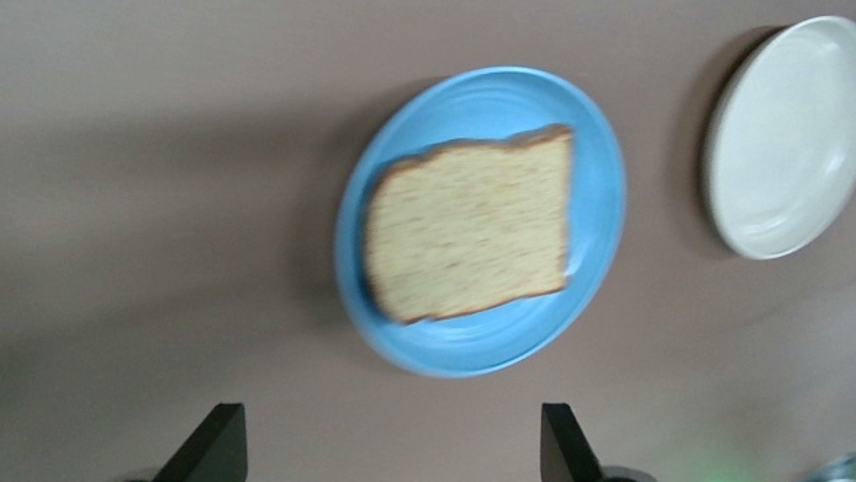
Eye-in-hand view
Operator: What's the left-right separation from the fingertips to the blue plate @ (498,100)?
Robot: right: 5.2 centimetres
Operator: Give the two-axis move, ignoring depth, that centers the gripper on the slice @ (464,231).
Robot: right: 3.2 centimetres; up: 3.1 centimetres
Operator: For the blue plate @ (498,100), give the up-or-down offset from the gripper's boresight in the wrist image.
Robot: up: 11.2 centimetres
